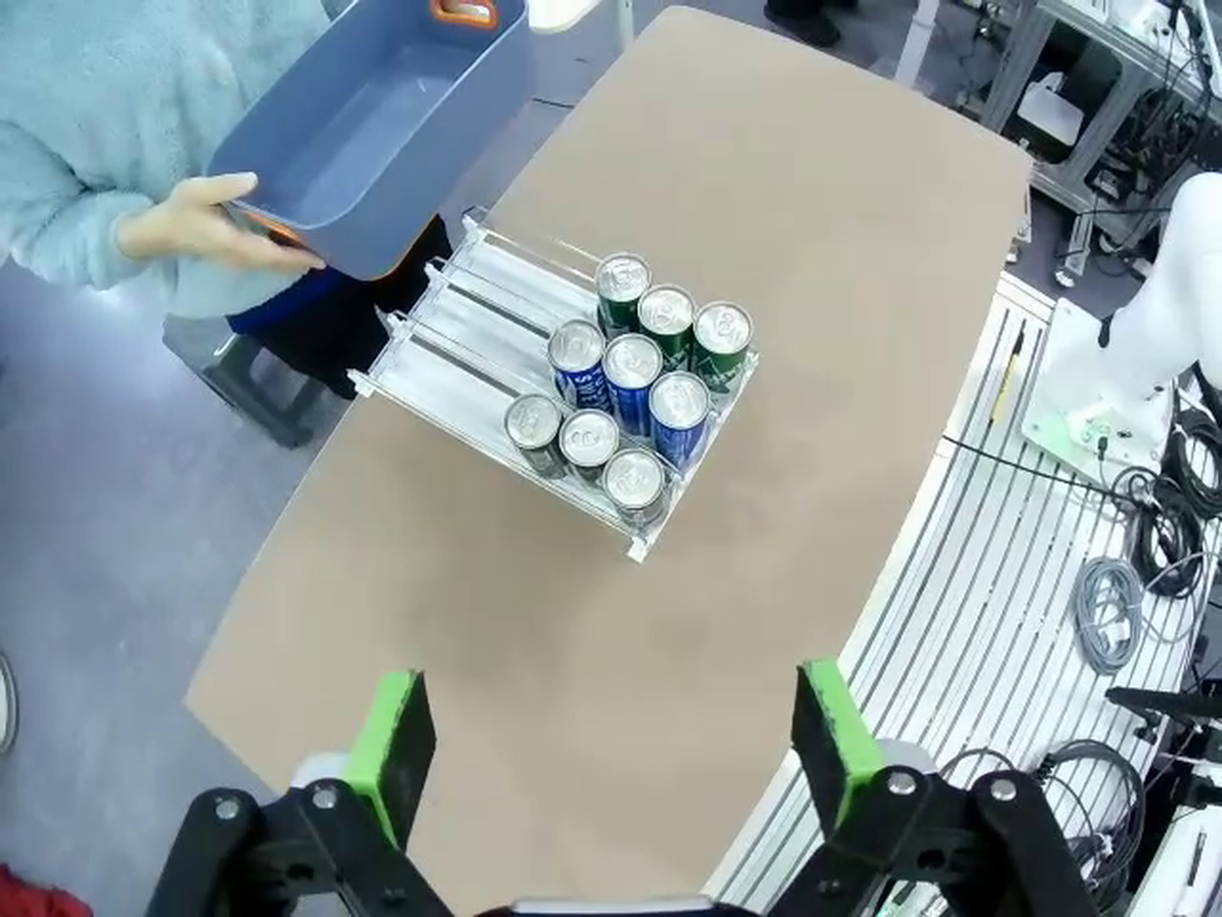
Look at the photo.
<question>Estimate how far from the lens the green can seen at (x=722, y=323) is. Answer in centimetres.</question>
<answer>I'd estimate 58.7 cm.</answer>
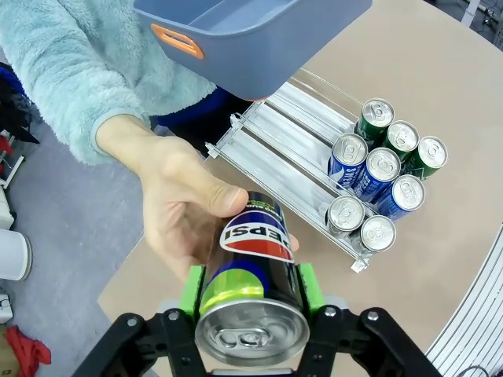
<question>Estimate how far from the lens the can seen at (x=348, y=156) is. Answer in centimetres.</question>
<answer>I'd estimate 38.8 cm.</answer>
